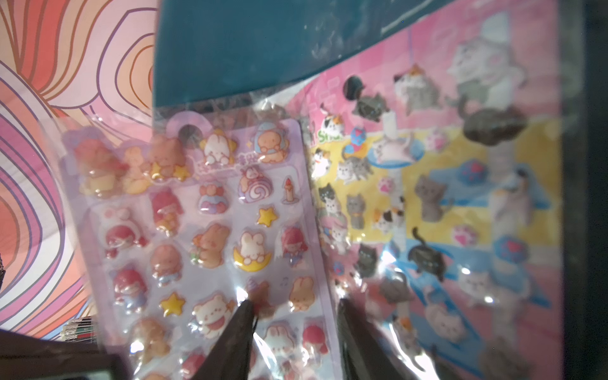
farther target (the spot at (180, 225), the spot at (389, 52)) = spot at (180, 225)
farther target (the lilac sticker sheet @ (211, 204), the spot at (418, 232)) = lilac sticker sheet @ (211, 204)
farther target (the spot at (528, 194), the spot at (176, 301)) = spot at (176, 301)
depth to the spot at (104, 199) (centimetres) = 9.4
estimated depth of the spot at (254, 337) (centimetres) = 9.6
